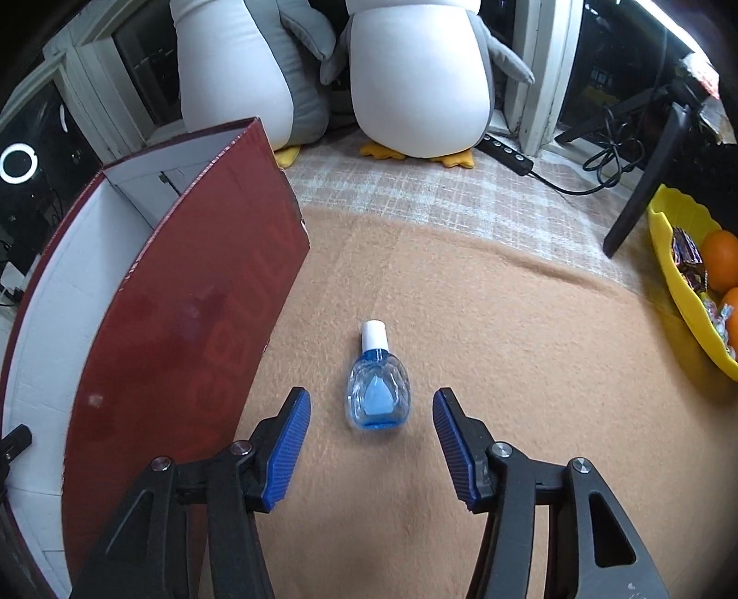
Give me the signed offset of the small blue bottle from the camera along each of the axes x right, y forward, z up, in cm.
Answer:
(0.4, 13.4, -3.4)
